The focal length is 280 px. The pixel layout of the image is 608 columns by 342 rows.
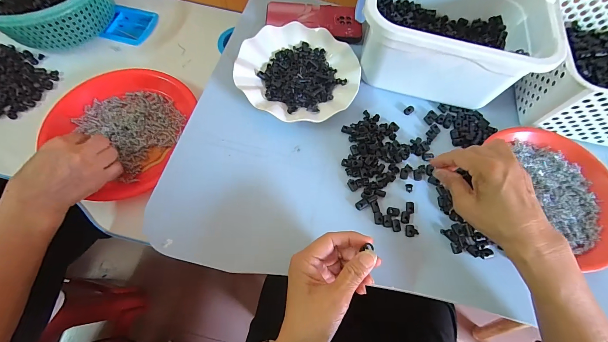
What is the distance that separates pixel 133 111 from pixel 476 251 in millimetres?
543

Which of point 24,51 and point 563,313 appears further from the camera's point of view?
point 24,51

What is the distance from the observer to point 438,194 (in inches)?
14.96

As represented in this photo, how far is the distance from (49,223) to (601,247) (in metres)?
0.66

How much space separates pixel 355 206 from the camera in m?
0.36

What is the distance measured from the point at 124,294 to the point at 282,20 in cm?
86.0

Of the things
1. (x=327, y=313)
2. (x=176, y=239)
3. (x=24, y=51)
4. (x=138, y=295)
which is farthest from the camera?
(x=138, y=295)

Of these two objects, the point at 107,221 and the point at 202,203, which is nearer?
the point at 202,203

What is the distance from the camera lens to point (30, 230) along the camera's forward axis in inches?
11.73

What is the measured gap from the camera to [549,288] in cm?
25.7

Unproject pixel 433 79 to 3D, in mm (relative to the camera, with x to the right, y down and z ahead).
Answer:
(190, -135, 407)

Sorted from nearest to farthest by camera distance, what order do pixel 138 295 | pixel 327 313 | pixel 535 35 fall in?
pixel 327 313 → pixel 535 35 → pixel 138 295

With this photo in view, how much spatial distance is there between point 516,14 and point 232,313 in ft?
3.58

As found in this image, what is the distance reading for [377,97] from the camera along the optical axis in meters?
0.43

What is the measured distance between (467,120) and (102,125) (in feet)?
1.88

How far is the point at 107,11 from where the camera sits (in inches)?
19.70

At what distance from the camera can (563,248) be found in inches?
10.33

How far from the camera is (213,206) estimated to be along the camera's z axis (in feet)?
1.15

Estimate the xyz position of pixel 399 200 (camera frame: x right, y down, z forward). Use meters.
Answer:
(0.128, 0.039, 0.371)

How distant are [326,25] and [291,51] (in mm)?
85

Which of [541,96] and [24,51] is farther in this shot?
[24,51]

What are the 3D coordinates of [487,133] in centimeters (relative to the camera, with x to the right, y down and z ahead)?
(27.6, -5.7, 41.6)

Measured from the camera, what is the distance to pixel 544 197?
37.8cm
